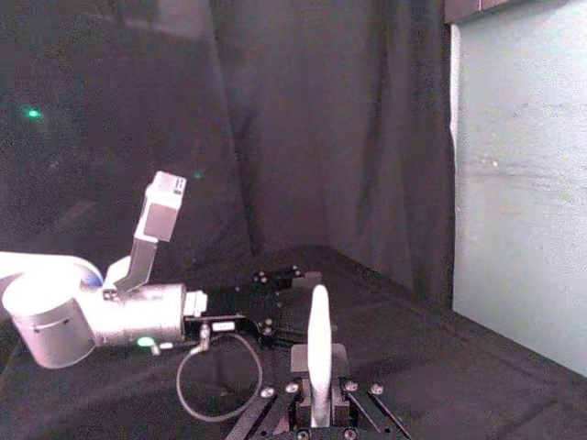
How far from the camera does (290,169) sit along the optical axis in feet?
2.72

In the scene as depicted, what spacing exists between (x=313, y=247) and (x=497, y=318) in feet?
1.48

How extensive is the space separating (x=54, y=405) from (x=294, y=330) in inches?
11.86

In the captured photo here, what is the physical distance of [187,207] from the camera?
0.77 meters

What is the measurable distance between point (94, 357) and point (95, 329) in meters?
0.20

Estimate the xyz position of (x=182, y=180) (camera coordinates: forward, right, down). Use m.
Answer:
(0.295, -0.091, -0.033)

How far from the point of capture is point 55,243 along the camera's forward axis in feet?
2.31

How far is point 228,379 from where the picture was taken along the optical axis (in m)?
0.43

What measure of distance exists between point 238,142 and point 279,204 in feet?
0.57

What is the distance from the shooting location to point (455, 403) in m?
0.38

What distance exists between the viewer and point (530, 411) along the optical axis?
0.36m

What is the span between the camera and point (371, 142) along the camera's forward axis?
0.84 metres

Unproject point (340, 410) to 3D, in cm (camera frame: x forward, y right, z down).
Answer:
(12.8, 1.7, 6.8)

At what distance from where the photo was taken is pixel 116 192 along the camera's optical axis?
2.345 ft

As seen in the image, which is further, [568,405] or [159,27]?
[159,27]

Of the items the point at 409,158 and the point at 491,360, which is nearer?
the point at 491,360

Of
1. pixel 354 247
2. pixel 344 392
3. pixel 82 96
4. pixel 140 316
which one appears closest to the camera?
pixel 344 392

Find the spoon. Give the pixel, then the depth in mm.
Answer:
(318, 335), 142 mm
